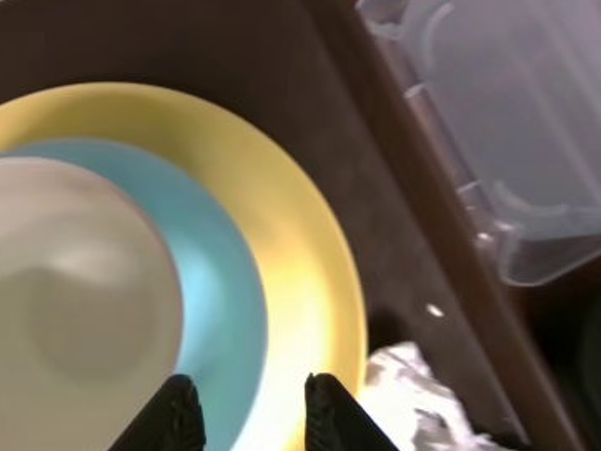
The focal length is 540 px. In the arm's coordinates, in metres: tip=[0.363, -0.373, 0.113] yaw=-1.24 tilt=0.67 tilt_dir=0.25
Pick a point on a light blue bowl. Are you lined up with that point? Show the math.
Light blue bowl: pixel (225, 320)
Where the gripper would land if it went straight down: (227, 373)
Offset right in the picture: about 0.000 m
Offset up in the picture: about 0.015 m
Picture right, in the arm's axes = (cos(yaw), sin(yaw)) = (cos(-1.24), sin(-1.24)) = (0.325, -0.946)
Picture up, in the arm's axes = (-sin(yaw), cos(yaw)) = (0.946, 0.325)
Move = offset right * picture right + offset up * picture up = 0.000 * (0.325, -0.946) + 0.015 * (0.946, 0.325) = (0.014, 0.005) m
Target = tip + move = (0.363, -0.373) + (0.014, 0.005) = (0.377, -0.368) m
Length of the move = sqrt(0.014^2 + 0.005^2) = 0.015 m
Lined up (within 0.02 m)? 0.015 < 0.02, so yes
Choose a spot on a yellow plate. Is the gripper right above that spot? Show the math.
Yellow plate: pixel (168, 122)
Where the gripper would land if it went straight down: (227, 373)
Offset right in the picture: about -0.023 m
Offset up in the picture: about 0.088 m
Picture right, in the arm's axes = (cos(yaw), sin(yaw)) = (cos(-1.24), sin(-1.24)) = (0.325, -0.946)
Picture up, in the arm's axes = (-sin(yaw), cos(yaw)) = (0.946, 0.325)
Move = offset right * picture right + offset up * picture up = -0.023 * (0.325, -0.946) + 0.088 * (0.946, 0.325) = (0.076, 0.050) m
Target = tip + move = (0.363, -0.373) + (0.076, 0.050) = (0.439, -0.323) m
Length of the move = sqrt(0.076^2 + 0.050^2) = 0.091 m
Lined up (within 0.02 m)? 0.091 >= 0.02, so no
